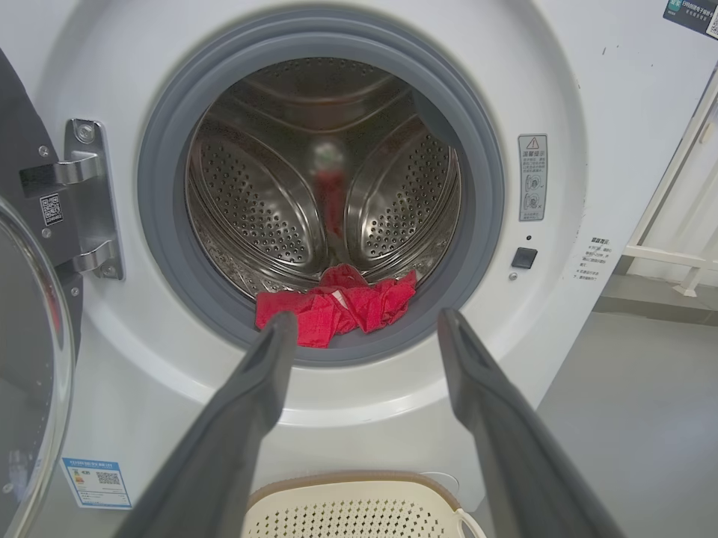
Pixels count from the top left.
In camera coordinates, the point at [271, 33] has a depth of 255 millimetres.
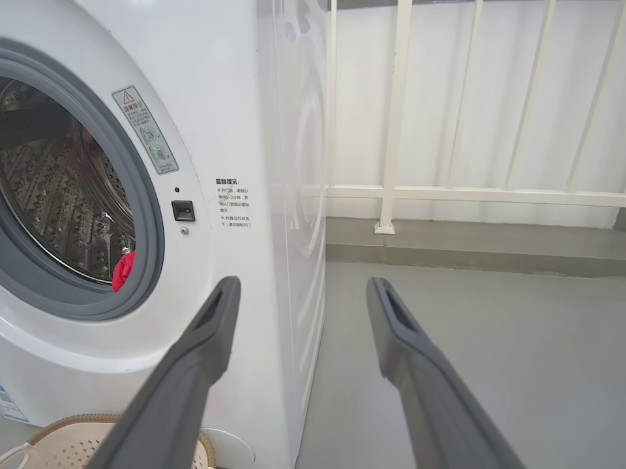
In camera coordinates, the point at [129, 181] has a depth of 298 millimetres.
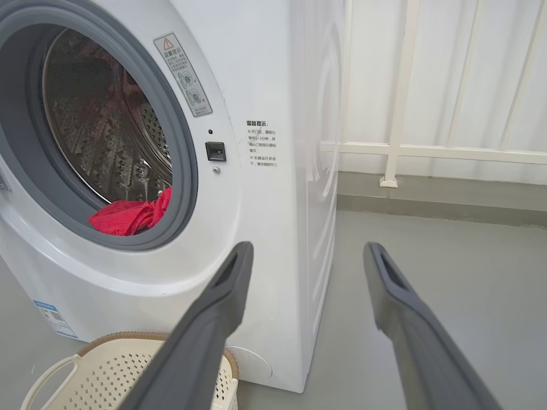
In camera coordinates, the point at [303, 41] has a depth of 252 millimetres.
